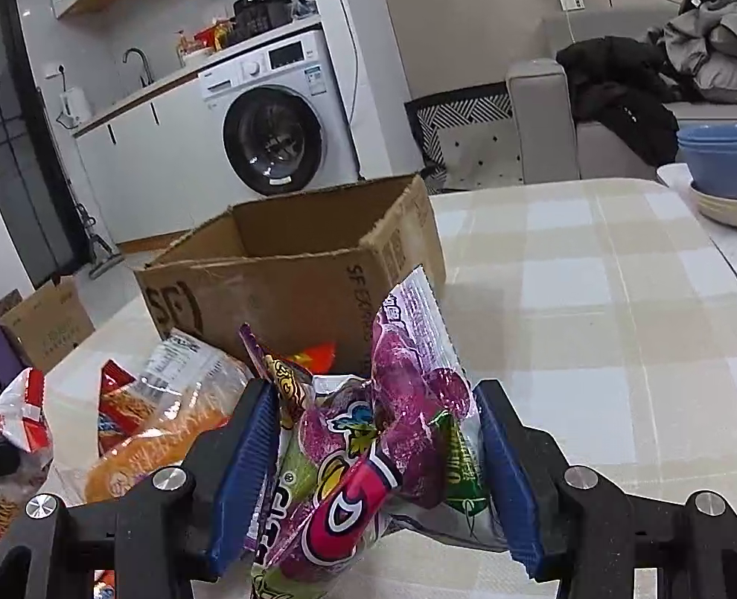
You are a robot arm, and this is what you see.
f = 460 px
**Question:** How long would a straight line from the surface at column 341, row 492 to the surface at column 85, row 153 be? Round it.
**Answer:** about 3.5 m

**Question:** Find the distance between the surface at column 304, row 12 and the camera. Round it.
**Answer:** about 2.1 m

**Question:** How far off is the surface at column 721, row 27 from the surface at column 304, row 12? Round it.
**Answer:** about 2.1 m

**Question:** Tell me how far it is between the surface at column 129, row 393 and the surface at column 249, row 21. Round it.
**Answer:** about 2.4 m

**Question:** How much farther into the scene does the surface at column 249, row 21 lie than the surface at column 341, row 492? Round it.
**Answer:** about 2.0 m

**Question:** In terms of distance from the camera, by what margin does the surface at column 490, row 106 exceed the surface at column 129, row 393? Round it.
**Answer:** about 2.1 m

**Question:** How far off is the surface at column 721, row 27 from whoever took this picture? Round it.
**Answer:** about 1.3 m

